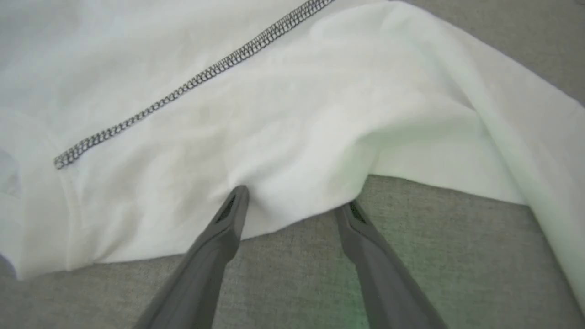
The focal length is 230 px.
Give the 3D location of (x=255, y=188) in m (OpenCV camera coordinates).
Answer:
(-0.016, 0.012, 0.104)

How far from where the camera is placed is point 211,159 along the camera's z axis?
0.108 meters

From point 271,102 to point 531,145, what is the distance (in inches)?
5.11

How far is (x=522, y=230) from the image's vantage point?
3.86 inches

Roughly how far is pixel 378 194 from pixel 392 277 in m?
0.045

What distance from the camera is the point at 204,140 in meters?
0.109

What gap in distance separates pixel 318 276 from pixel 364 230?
30mm

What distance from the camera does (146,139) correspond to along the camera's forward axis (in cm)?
10.7

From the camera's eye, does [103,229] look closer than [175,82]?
Yes

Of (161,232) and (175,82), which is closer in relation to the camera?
(161,232)

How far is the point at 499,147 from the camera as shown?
109 millimetres

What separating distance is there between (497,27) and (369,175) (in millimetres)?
145

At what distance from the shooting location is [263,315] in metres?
0.090

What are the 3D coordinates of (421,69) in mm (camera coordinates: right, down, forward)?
(69, -50, 117)

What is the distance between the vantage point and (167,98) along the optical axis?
0.115 m

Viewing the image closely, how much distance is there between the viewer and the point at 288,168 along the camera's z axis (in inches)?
4.12

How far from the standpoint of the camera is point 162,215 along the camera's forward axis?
0.099 metres

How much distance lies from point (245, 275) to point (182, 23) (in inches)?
5.36

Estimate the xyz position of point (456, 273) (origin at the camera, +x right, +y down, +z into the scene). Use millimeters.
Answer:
(70, 47, 93)

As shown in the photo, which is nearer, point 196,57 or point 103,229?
point 103,229
